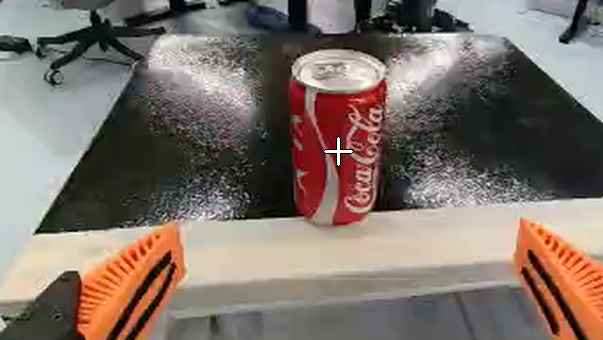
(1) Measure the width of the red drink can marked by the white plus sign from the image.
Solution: It measures about 5.5 centimeters.
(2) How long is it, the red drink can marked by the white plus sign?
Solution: Roughly 11.2 centimeters at its longest.
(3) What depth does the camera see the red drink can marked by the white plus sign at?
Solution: Maybe 24.6 centimeters.
